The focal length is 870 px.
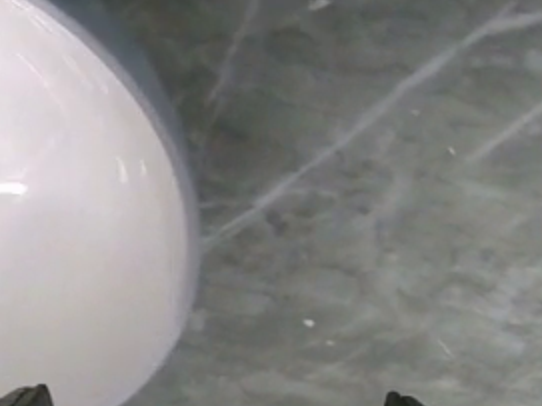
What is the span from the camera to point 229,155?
230 mm

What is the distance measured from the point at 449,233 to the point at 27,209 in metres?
0.125

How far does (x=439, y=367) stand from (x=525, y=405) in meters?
0.040

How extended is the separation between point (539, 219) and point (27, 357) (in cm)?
15.0

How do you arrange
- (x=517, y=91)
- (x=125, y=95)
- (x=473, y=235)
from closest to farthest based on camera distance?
1. (x=125, y=95)
2. (x=517, y=91)
3. (x=473, y=235)

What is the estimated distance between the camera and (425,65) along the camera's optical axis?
22.3cm

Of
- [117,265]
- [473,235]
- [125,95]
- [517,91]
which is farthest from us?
[473,235]

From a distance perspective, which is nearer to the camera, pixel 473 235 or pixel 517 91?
pixel 517 91

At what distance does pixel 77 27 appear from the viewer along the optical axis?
0.140 metres

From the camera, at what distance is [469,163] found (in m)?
0.240

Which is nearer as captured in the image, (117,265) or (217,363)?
(117,265)

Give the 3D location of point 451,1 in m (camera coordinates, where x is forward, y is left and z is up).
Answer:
(0.214, -0.043, 0.048)

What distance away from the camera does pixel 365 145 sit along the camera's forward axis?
0.764 feet

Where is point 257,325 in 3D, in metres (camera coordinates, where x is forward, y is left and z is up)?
(0.263, 0.004, -0.038)

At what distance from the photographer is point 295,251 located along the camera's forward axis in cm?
24.9

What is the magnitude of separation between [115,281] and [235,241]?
0.242 feet

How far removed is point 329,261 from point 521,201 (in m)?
0.057

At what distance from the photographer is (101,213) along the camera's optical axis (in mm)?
172

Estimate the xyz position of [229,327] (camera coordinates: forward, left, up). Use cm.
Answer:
(26.1, 1.3, -3.8)

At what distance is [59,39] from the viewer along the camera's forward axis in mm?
151

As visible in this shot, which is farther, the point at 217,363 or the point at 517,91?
the point at 217,363

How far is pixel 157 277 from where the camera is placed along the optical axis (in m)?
0.170

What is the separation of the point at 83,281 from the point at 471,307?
0.137 metres
